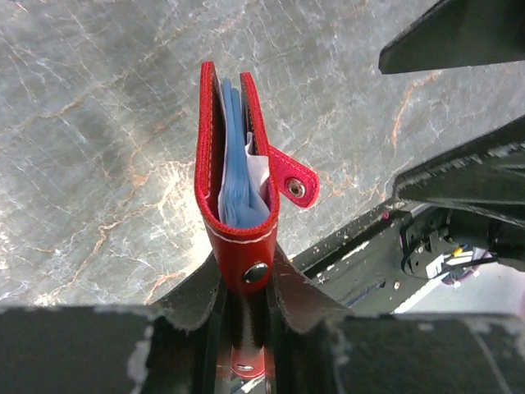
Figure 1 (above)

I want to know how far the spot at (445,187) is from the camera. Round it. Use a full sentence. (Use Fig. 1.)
The spot at (445,187) has a depth from the camera of 14 cm.
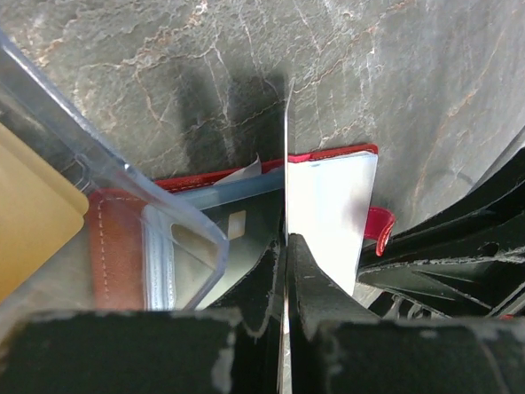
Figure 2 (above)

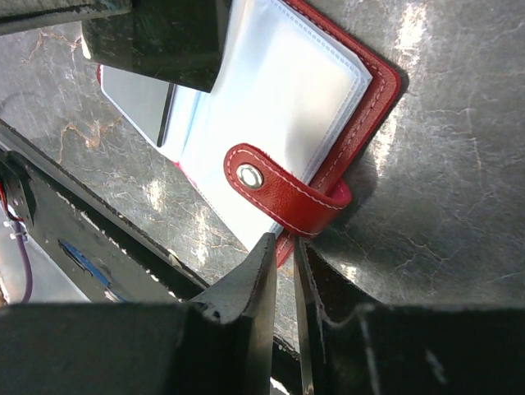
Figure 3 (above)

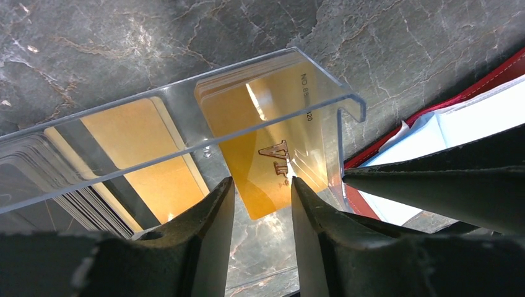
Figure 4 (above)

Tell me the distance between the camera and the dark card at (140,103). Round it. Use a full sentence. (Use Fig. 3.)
The dark card at (140,103) is at a depth of 19 cm.
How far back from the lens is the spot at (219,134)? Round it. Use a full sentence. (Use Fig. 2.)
The distance from the camera to the spot at (219,134) is 15 cm.
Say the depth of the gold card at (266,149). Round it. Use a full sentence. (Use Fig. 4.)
The estimated depth of the gold card at (266,149) from the camera is 14 cm.
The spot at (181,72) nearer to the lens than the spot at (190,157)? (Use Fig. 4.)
Yep.
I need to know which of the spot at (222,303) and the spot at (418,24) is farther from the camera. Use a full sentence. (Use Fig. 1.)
Comparing the spot at (222,303) with the spot at (418,24), the object at greater depth is the spot at (418,24).
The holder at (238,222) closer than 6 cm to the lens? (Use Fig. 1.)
Nope.
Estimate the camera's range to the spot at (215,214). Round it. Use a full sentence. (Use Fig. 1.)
The distance between the lens and the spot at (215,214) is 8 cm.
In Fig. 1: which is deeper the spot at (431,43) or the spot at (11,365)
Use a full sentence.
When the spot at (431,43) and the spot at (11,365) are compared by camera distance, the farther is the spot at (431,43).
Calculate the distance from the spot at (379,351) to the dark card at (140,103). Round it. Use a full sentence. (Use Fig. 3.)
The actual distance between the spot at (379,351) and the dark card at (140,103) is close to 19 cm.
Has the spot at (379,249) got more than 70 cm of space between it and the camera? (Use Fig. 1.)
Nope.
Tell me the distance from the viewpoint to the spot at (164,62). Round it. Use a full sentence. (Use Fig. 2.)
The z-distance from the camera to the spot at (164,62) is 12 cm.
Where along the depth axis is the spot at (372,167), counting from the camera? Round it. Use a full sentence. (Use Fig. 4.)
The z-distance from the camera to the spot at (372,167) is 12 cm.
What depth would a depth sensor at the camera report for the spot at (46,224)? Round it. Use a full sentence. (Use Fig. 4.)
The range from the camera to the spot at (46,224) is 16 cm.
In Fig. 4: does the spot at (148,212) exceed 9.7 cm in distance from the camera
Yep.
